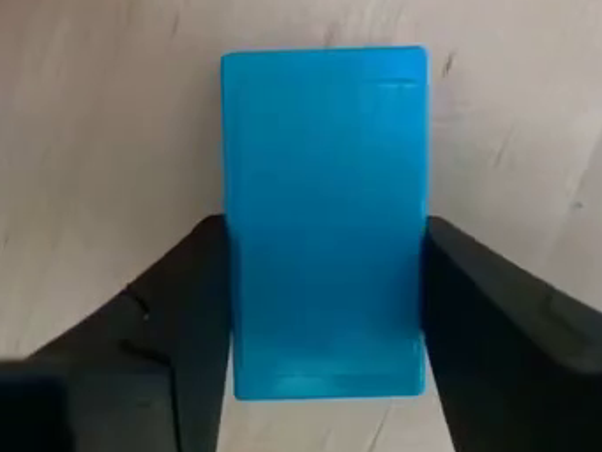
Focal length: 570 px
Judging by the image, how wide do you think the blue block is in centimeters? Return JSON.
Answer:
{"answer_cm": 3}
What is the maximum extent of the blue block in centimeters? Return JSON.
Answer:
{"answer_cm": 6}
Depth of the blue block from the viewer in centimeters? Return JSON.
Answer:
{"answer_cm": 10}
